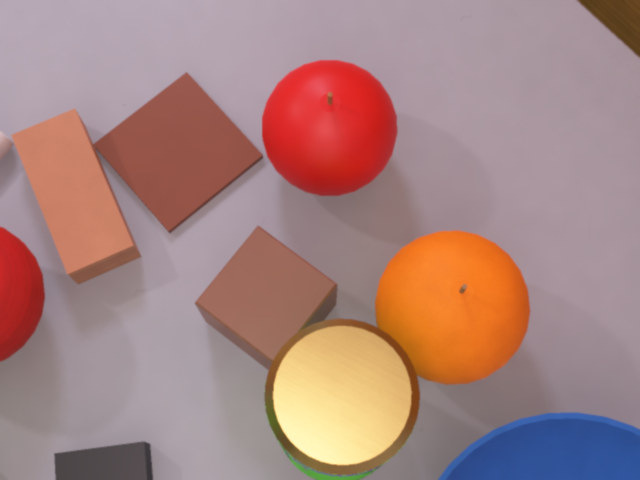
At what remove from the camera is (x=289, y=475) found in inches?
20.13

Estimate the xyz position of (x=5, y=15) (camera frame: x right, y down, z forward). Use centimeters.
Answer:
(-19.3, -13.8, 58.7)

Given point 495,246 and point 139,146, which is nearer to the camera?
point 495,246

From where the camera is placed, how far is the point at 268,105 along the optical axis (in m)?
0.52

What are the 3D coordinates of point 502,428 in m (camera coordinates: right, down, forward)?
(0.090, 0.093, 0.474)

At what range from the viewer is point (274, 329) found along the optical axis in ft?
1.58

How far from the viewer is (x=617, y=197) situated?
55.4 centimetres

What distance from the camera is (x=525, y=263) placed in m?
0.54

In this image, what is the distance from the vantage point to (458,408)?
0.52 metres

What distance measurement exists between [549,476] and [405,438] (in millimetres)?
138

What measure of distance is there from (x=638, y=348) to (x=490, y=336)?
4.53 inches

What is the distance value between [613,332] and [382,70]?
8.00 inches

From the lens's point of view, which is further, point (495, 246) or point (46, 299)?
point (46, 299)

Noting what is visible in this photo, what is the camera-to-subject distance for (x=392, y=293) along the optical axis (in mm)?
477

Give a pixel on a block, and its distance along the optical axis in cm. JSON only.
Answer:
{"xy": [75, 196], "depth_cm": 52.9}

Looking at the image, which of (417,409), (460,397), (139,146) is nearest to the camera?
(417,409)

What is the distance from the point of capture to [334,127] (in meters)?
0.49

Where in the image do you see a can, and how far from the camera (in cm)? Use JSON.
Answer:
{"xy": [341, 399], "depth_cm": 40.1}

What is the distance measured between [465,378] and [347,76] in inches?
6.61
